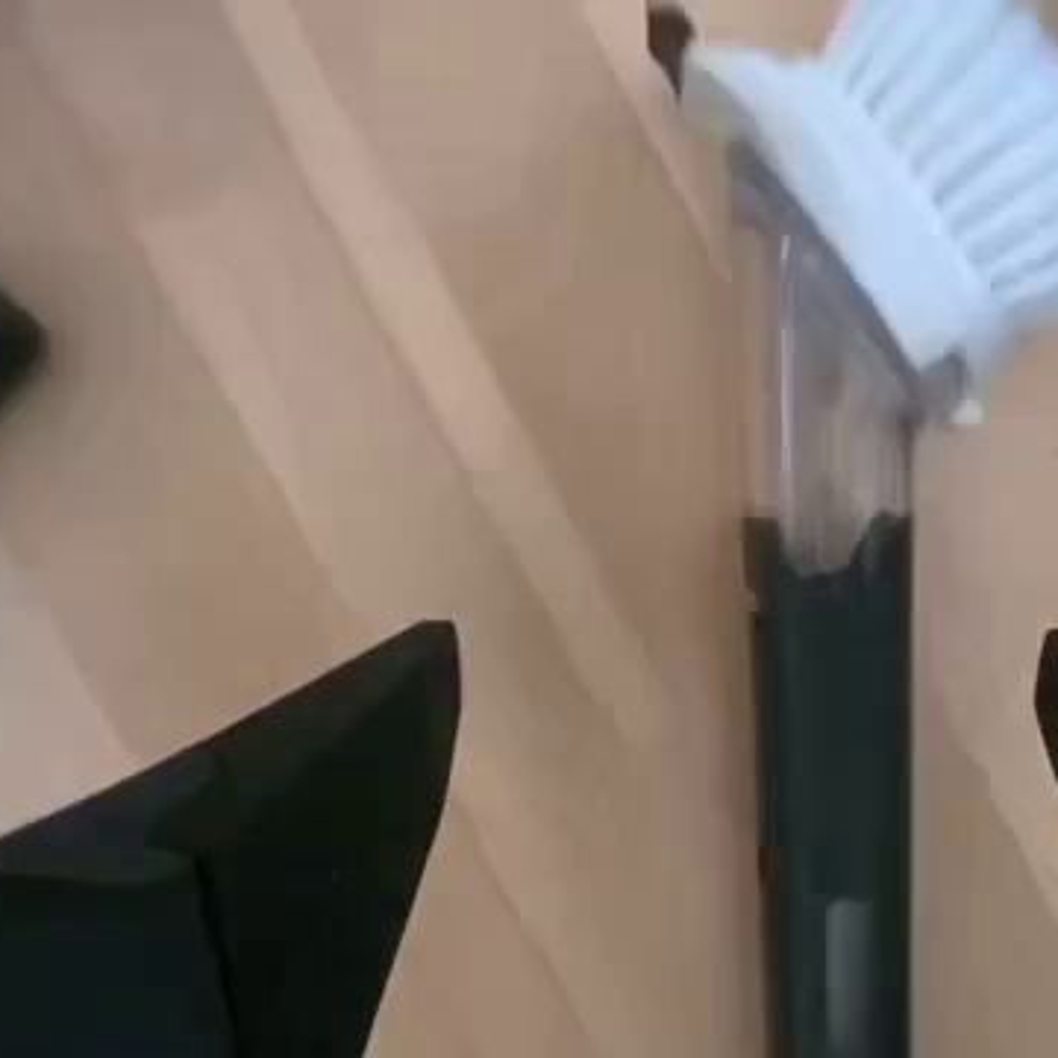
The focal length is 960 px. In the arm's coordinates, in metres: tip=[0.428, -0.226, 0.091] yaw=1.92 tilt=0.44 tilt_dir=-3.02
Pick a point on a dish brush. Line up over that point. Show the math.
Dish brush: at (833, 559)
Going straight down, the gripper lands at: (669, 643)
Offset right in the picture ~ 0.026 m
Offset up in the picture ~ 0.016 m
Picture right, in the arm's axes = (cos(yaw), sin(yaw)) = (cos(1.92), sin(1.92)) = (-0.342, 0.940)
Picture up, in the arm's axes = (-sin(yaw), cos(yaw)) = (-0.940, -0.342)
Move = offset right * picture right + offset up * picture up = 0.026 * (-0.342, 0.940) + 0.016 * (-0.940, -0.342) = (-0.024, 0.019) m
New position = tip + move = (0.428, -0.226) + (-0.024, 0.019) = (0.404, -0.207) m
Length of the move = sqrt((-0.024)**2 + 0.019**2) = 0.031 m
Already lined up (within 0.02 m)? 0.031 >= 0.02, so no
